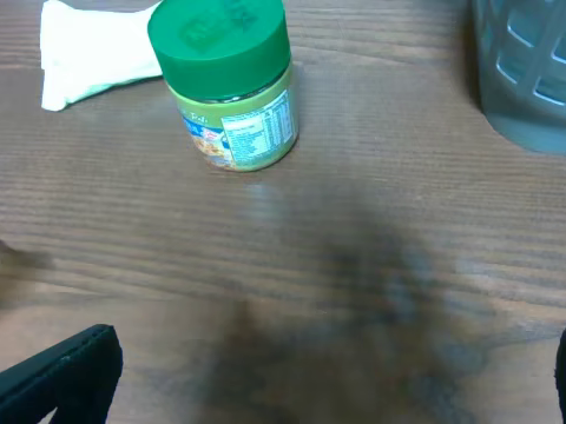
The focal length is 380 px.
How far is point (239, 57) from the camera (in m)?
0.17
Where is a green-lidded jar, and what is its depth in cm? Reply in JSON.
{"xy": [231, 87], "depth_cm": 18.2}
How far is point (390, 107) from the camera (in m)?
0.26
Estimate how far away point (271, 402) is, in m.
0.17
